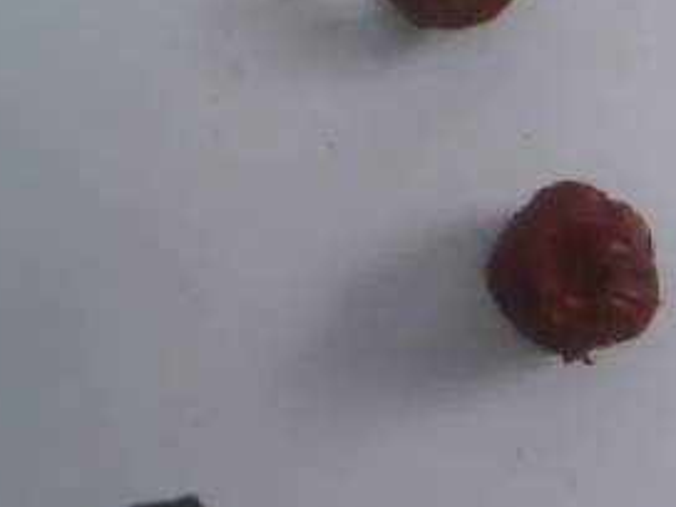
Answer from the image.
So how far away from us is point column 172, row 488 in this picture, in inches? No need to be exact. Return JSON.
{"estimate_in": 8}
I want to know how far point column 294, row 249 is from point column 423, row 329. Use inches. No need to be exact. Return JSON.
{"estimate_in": 1}
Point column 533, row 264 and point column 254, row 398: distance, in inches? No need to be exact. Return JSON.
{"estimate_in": 2}
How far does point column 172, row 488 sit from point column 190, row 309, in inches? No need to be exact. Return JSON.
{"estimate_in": 1}
